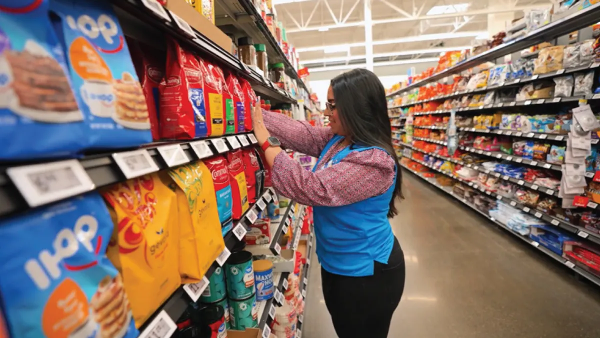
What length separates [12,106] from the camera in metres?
0.40

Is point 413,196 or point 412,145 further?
point 412,145

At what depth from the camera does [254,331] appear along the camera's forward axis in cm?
133

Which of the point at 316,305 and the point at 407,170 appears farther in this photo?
the point at 407,170

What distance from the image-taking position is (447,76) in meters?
6.41

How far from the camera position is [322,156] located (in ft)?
5.15

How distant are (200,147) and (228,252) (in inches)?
15.1

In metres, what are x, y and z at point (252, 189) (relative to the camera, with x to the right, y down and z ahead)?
(-0.22, 0.09, 1.42)

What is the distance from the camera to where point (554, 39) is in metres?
3.38

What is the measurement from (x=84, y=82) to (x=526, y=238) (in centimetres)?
449

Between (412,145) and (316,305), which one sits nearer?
(316,305)

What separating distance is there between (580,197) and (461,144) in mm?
2654

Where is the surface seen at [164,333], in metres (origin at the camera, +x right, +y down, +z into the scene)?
(-0.30, 0.36, 0.68)

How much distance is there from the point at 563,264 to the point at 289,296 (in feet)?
9.59

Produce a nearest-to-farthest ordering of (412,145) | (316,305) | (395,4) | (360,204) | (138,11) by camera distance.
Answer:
1. (138,11)
2. (360,204)
3. (316,305)
4. (412,145)
5. (395,4)

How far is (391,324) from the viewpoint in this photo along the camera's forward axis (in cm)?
246

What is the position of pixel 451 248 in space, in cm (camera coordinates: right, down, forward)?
(184, 96, 376)

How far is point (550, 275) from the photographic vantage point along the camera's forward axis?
303 cm

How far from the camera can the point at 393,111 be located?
11.0 metres

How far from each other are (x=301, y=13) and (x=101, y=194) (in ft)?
35.6

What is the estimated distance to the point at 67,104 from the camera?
18.5 inches

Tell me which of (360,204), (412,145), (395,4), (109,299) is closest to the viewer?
(109,299)

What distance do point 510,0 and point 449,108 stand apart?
6476 millimetres
